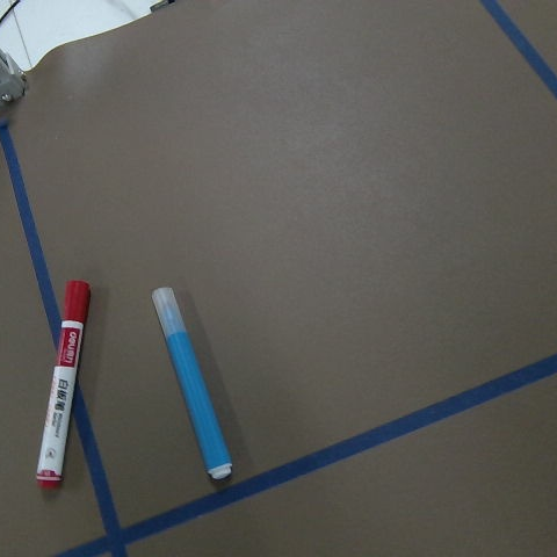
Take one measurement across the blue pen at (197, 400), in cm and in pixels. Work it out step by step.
Actual span ≈ 13.4 cm
Edge pixels: (160, 288), (223, 478)
Span in the image = sqrt((223 - 160)^2 + (478 - 288)^2) = 200 px
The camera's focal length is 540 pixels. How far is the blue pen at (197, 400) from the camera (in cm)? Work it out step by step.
Depth = focal length * actual span / span in the image = 540 * 13.4 / 200 = 36.2 cm
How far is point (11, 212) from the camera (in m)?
0.442
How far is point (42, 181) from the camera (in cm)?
44.6
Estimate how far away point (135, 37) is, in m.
0.474
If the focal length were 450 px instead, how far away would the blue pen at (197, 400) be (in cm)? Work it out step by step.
Depth = focal length * actual span / span in the image = 450 * 13.4 / 200 = 30.1 cm
